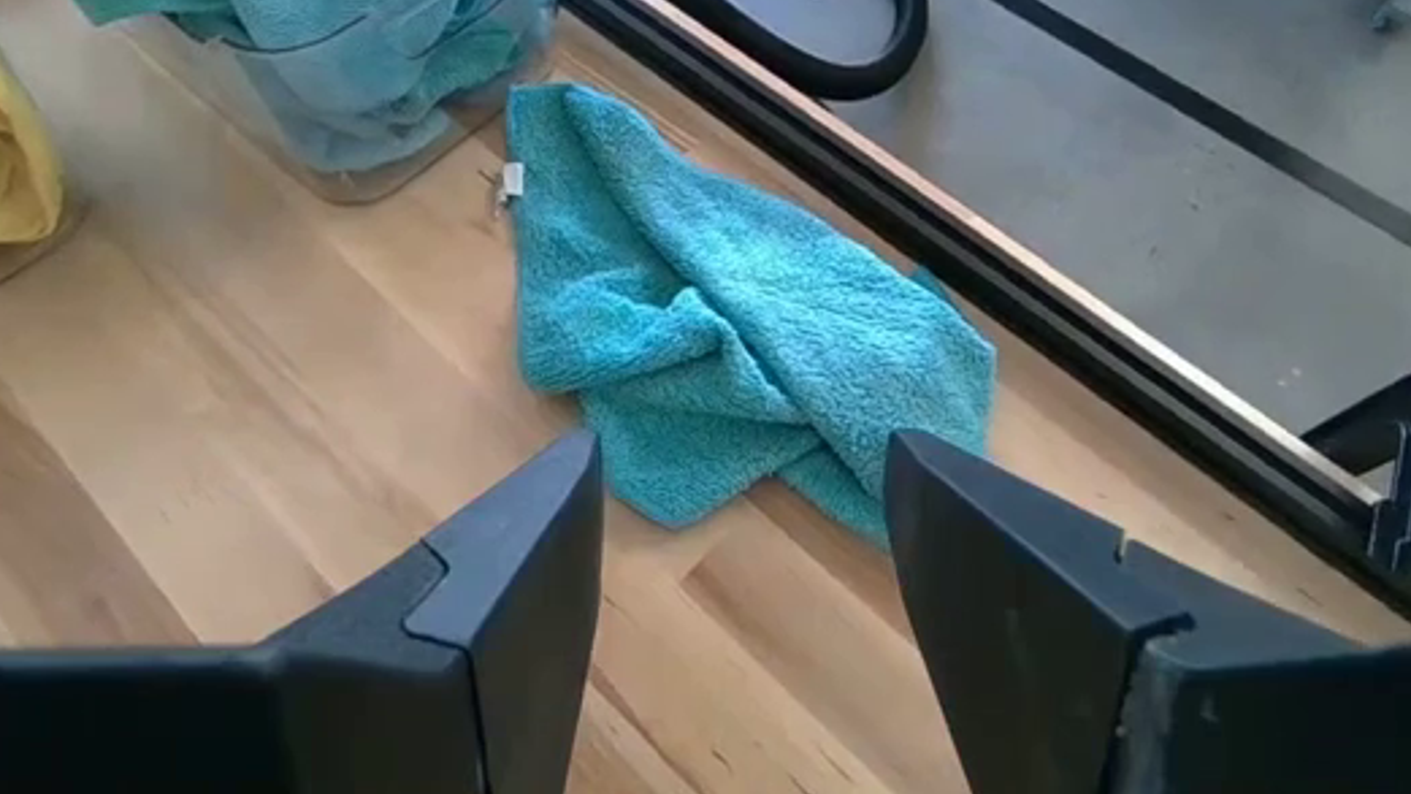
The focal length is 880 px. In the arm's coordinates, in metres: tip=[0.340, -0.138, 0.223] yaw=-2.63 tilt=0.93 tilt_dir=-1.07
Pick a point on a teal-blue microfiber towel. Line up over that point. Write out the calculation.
Teal-blue microfiber towel: at (751, 350)
Spot straight below the gripper: (695, 726)
Gap right in the picture ≈ 0.023 m
Gap up in the picture ≈ 0.134 m
Picture right, in the arm's axes = (cos(yaw), sin(yaw)) = (cos(-2.63), sin(-2.63)) = (-0.872, -0.490)
Picture up, in the arm's axes = (-sin(yaw), cos(yaw)) = (0.490, -0.872)
Move = gap right × picture right + gap up × picture up = 0.023 × (-0.872, -0.490) + 0.134 × (0.490, -0.872) = (0.046, -0.128) m
Target = tip + move = (0.340, -0.138) + (0.046, -0.128) = (0.386, -0.266) m
Distance to move = √(0.046² + (-0.128)²) = 0.136 m
Lined up already (within 0.02 m)? 0.136 ≥ 0.02, so no
